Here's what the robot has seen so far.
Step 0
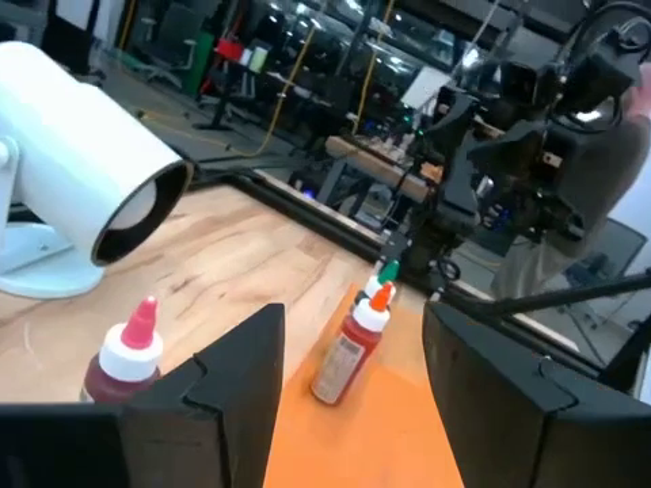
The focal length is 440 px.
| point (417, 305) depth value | 68.6 centimeters |
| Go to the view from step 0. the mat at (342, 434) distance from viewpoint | 36.0 centimeters |
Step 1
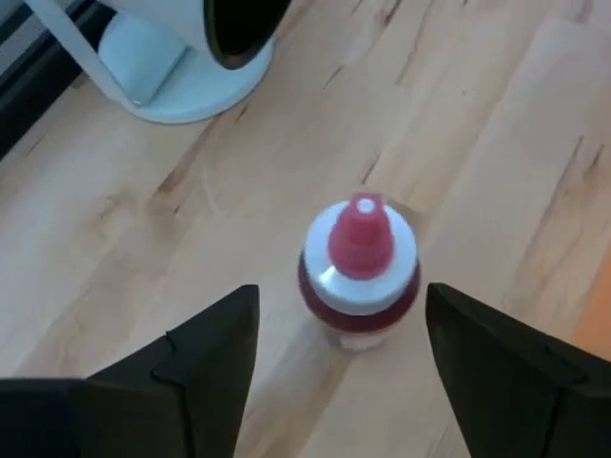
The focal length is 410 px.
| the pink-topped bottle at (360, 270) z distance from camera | 10.1 centimeters |
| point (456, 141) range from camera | 21.2 centimeters |
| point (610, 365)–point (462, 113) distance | 17.9 centimeters |
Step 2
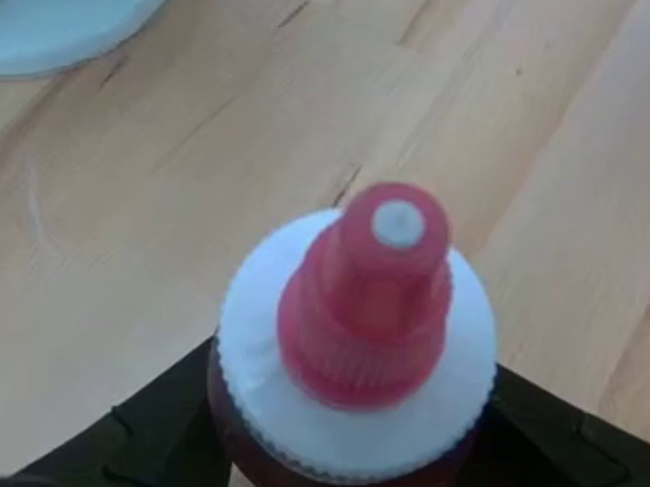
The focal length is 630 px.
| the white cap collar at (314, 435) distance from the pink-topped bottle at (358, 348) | 1.3 centimeters |
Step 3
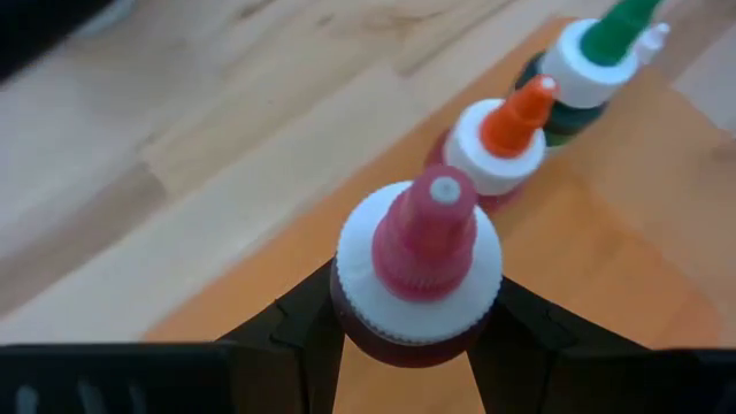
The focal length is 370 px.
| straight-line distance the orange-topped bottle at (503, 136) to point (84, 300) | 20.0 centimeters |
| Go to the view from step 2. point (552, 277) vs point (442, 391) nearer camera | point (442, 391) |
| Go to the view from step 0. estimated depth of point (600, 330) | 301.2 centimeters |
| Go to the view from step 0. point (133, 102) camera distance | 363.9 centimeters |
